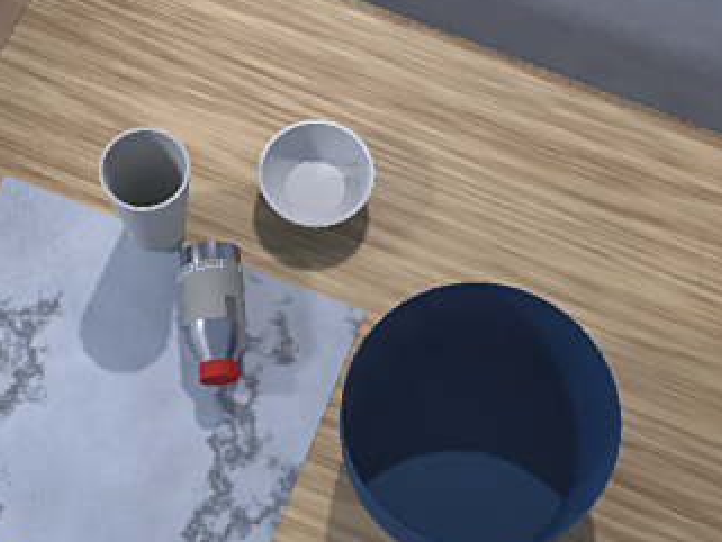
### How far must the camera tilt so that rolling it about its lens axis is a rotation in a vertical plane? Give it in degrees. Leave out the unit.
70

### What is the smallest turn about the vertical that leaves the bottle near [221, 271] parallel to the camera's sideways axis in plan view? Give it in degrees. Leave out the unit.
84

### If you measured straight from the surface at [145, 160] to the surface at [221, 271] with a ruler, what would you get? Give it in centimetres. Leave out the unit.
10.6

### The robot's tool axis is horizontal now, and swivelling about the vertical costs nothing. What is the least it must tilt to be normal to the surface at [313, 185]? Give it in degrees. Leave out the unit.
90

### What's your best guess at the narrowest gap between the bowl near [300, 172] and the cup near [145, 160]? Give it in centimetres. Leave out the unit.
6.0

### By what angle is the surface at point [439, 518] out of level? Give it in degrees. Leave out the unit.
0

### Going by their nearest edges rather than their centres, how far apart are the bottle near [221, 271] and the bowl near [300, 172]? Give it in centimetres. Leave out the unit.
4.2

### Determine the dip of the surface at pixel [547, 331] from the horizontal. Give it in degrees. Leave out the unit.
86

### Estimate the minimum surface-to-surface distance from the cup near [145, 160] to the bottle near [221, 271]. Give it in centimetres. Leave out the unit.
1.5

